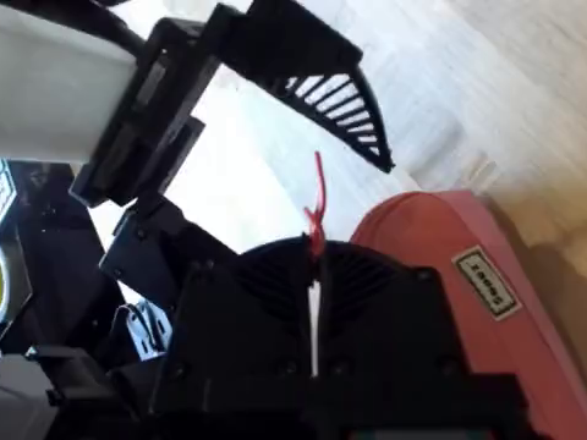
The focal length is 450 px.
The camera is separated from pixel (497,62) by 26.9 cm.
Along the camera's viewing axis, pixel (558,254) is 24.8 cm out.
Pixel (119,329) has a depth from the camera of 51.5 cm.
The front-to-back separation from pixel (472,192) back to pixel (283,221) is 12.7 cm.
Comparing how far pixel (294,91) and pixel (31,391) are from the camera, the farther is pixel (31,391).
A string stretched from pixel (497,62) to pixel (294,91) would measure 14.1 cm.
